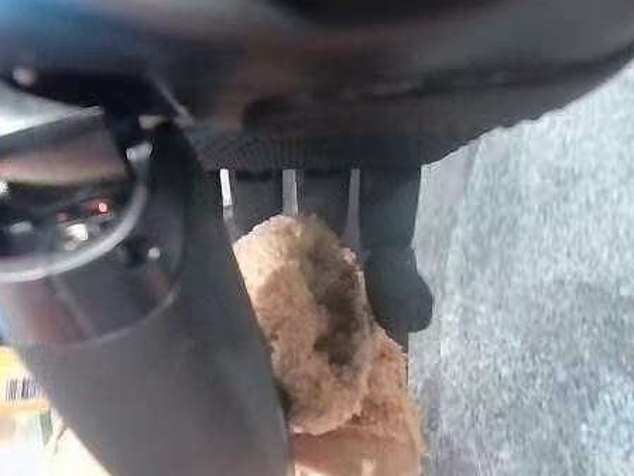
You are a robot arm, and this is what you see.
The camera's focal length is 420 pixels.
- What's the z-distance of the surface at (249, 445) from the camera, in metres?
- Roughly 0.077 m.
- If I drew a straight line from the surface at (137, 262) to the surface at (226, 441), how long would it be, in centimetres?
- Roughly 4.0 cm.
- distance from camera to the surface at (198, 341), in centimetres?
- Roughly 6.1 cm.
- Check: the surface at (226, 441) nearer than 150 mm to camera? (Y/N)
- Y.
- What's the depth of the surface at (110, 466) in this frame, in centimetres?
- Roughly 7.0 cm.
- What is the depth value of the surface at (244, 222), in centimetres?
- Roughly 12.3 cm.
